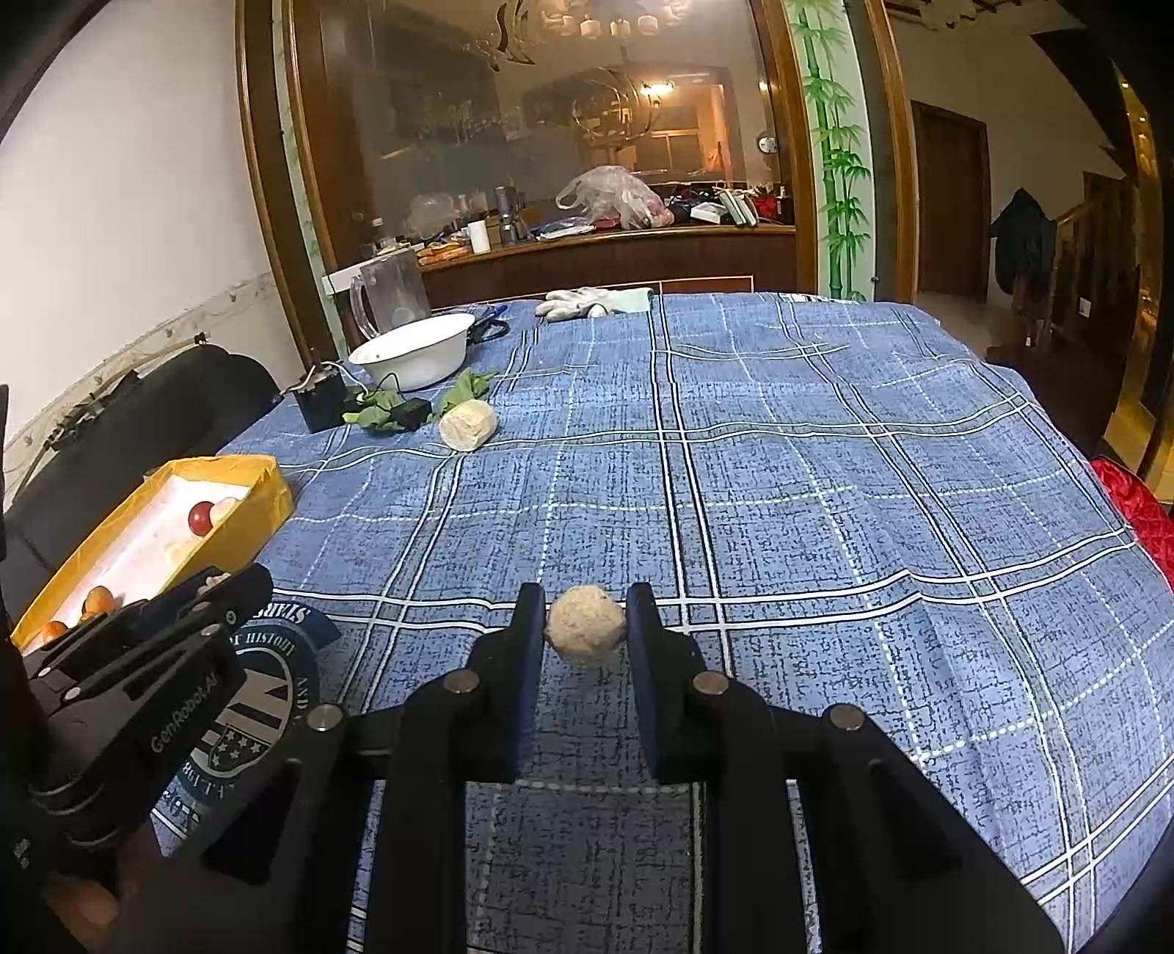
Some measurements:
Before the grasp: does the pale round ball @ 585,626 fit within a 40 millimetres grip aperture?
yes

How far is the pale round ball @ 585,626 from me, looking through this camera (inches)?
It's about 4.3 inches away.

